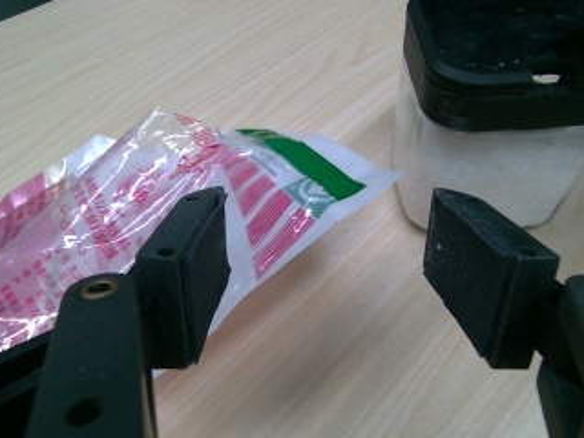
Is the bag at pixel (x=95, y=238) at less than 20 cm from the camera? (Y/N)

Y

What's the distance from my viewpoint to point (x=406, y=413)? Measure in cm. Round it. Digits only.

15

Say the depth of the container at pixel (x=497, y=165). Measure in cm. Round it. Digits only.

15

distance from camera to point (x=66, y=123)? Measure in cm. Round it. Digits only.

29

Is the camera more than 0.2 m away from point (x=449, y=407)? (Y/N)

N

